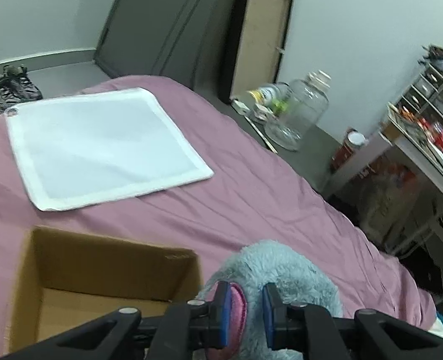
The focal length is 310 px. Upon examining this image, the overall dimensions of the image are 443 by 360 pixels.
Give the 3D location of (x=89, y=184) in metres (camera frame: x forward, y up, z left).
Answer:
(0.395, -0.003, 0.177)

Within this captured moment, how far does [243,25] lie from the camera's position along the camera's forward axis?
766mm

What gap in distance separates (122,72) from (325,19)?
3.390 feet

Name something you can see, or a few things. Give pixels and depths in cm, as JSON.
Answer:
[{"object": "cardboard box", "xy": [42, 271], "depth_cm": 25.5}, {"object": "bed", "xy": [277, 205], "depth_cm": 55.7}]

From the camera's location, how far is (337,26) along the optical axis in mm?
951

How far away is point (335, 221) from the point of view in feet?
1.913

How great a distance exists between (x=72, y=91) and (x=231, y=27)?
0.900 m

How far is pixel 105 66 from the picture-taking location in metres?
1.567

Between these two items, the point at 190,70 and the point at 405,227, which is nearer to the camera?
the point at 405,227

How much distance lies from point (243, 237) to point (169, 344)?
39.0 centimetres

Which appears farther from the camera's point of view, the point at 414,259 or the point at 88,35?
the point at 88,35

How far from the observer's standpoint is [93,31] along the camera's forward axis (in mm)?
1450

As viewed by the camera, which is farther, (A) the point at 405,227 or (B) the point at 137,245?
(A) the point at 405,227

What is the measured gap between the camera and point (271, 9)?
918 mm

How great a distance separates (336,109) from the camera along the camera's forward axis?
105.2 cm

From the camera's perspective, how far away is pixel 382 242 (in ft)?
3.018

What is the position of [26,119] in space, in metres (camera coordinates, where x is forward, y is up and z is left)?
(0.423, 0.104, 0.311)

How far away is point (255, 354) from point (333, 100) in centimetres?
106.6
